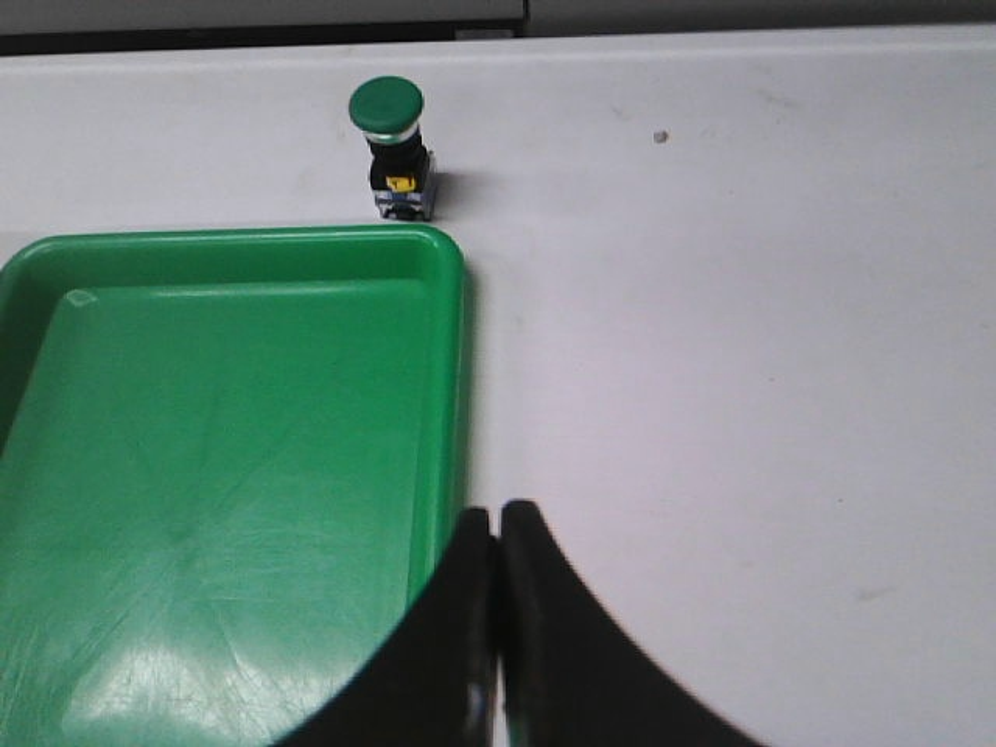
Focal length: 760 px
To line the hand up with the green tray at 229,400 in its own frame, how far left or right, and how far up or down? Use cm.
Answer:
The sideways and vertical offset from the gripper's axis to the green tray at 229,400 is 14.1 centimeters to the left and 9.2 centimeters down.
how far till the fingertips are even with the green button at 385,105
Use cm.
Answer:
The green button at 385,105 is 31.5 centimeters ahead.
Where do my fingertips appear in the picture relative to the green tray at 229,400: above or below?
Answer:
In the picture, the fingertips are below the green tray at 229,400.
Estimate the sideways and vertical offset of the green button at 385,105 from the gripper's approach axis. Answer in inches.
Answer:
It's 2.2 inches to the left and 2.1 inches up in the gripper's frame.
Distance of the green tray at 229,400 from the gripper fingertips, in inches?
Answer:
I'd put it at 12.6 inches.
